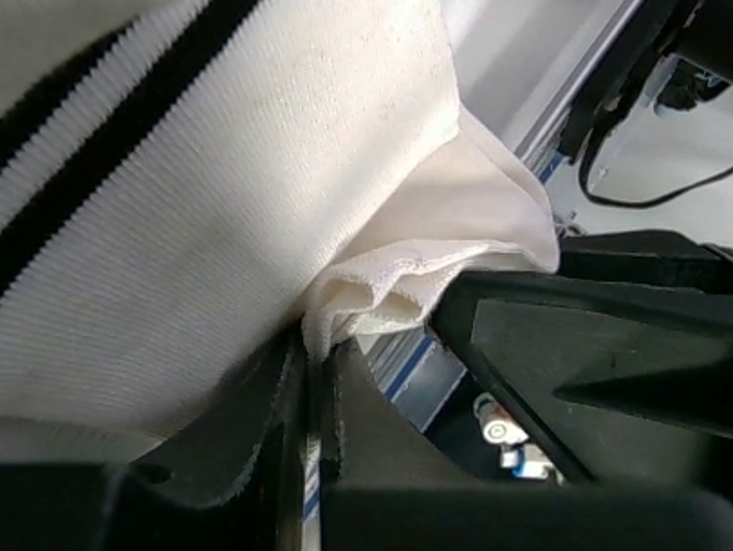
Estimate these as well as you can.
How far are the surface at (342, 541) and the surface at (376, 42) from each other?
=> 0.081m
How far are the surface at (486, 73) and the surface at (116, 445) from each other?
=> 0.119m
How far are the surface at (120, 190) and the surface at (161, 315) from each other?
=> 0.027m
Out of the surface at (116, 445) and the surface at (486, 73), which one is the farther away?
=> The surface at (486, 73)
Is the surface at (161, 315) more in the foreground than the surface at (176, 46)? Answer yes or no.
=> No
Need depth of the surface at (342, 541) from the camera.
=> 0.033m
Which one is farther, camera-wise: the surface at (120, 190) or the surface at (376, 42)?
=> The surface at (376, 42)
